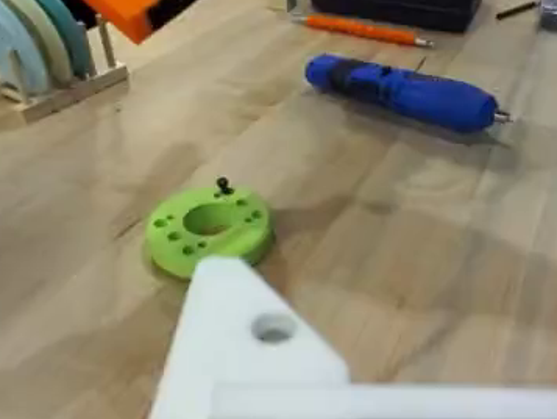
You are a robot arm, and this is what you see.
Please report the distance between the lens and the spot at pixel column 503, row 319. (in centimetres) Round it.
36
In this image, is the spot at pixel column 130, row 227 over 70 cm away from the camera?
nope
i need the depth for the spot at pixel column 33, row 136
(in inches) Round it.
22
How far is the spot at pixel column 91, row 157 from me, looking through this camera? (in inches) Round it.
21
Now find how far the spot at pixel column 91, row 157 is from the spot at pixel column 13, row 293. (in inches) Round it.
6
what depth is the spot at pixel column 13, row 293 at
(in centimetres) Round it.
40
